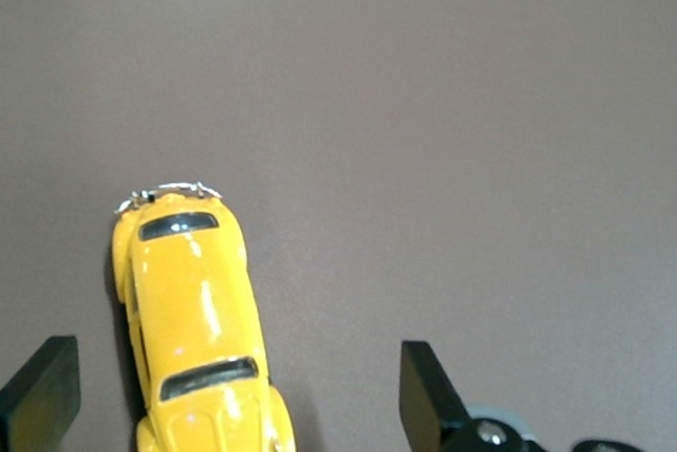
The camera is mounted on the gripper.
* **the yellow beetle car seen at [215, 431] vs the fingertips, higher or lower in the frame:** lower
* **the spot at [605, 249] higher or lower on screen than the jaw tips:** higher
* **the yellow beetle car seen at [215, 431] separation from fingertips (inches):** 1
